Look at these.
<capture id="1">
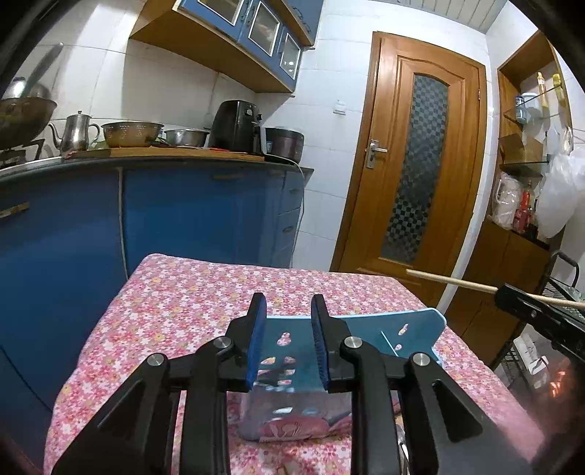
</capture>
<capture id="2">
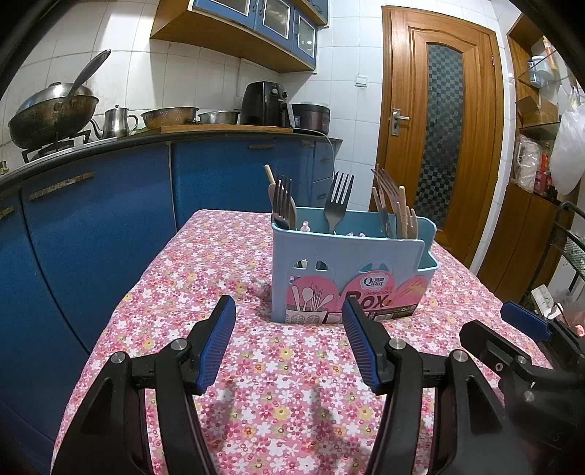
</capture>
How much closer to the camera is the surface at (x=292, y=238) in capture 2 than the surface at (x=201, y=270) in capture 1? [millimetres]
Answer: 207 mm.
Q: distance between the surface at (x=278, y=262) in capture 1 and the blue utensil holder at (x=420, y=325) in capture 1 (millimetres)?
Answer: 1201 mm.
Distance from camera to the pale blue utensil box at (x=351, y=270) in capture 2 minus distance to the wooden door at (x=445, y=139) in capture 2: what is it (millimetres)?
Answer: -854 mm.
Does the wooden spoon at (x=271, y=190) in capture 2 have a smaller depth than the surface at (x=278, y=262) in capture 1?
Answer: Yep.
